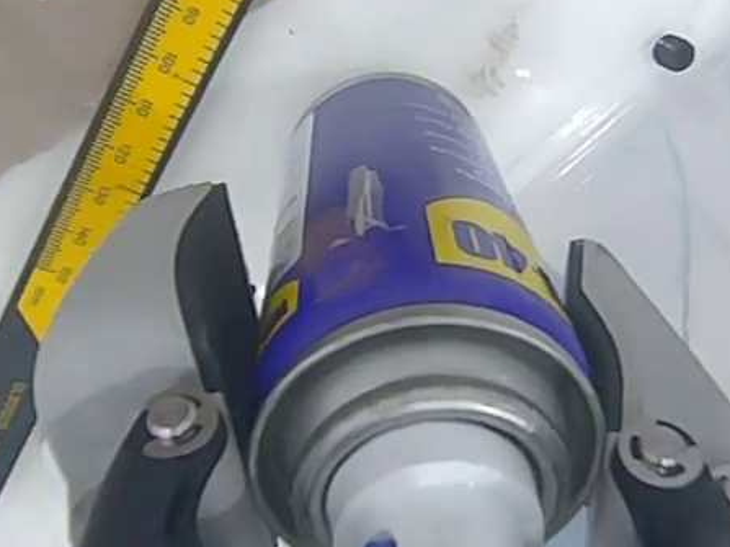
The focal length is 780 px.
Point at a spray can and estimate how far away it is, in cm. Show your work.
Position in the image: (431, 415)
Edge pixels: (250, 448), (559, 300)
Span in the image = √((559 - 250)² + (448 - 300)²) = 343 px
Real span ≈ 4.3 cm
Distance from the camera = focal length · real span / span in the image = 780 · 4.3 / 343 = 9.8 cm
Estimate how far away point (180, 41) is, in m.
0.146
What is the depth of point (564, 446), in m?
0.096
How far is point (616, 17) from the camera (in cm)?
18.0
